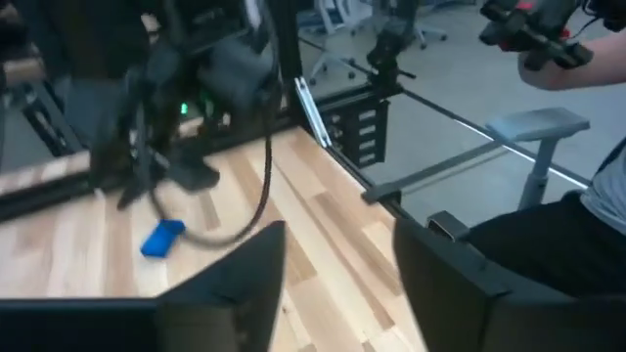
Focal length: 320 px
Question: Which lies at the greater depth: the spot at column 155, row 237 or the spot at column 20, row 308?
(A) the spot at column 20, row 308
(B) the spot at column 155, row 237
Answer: B

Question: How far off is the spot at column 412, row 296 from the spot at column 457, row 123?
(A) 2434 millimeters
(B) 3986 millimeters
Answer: A

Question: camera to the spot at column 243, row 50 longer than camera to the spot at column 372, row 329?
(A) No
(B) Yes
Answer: A

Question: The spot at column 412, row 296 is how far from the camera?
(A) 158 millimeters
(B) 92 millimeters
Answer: B

